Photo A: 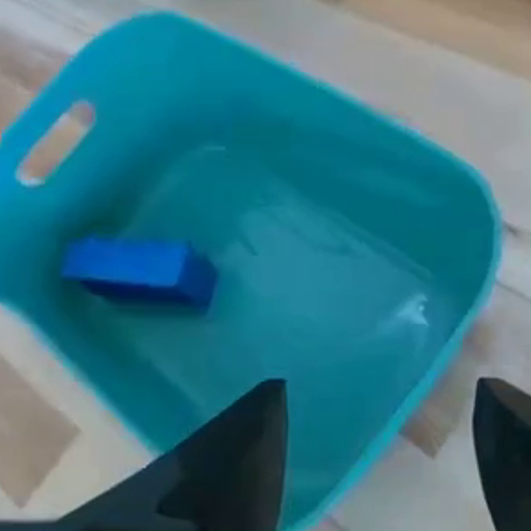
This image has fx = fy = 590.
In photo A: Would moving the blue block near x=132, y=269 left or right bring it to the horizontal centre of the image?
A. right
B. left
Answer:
A.
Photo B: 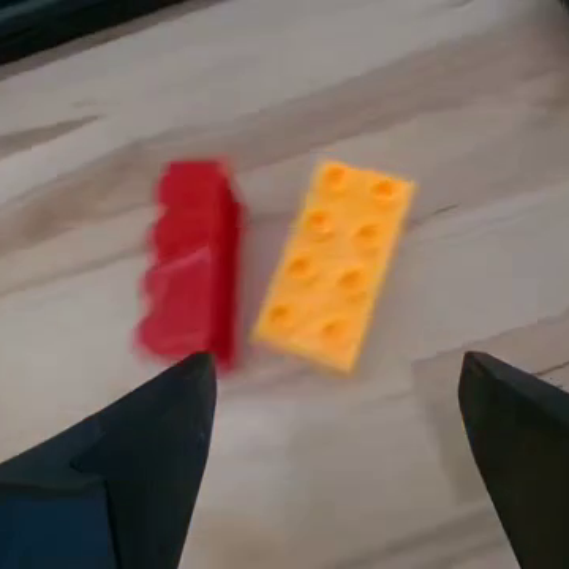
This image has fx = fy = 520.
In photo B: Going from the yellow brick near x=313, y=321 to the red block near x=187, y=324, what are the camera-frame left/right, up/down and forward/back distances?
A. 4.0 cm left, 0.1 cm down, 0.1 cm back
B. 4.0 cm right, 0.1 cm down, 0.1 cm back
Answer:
A.
